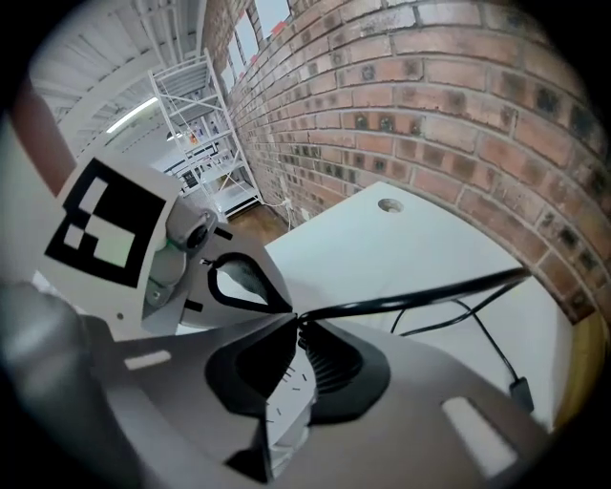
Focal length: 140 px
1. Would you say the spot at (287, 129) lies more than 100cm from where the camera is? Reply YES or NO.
NO
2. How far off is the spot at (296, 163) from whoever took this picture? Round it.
71cm
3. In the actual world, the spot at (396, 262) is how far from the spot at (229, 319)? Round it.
23cm
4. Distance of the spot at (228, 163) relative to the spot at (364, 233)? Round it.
197cm
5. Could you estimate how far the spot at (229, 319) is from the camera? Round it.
10cm
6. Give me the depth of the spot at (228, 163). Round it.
158cm
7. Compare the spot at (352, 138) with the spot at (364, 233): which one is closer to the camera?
the spot at (364, 233)
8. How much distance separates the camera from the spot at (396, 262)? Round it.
20cm
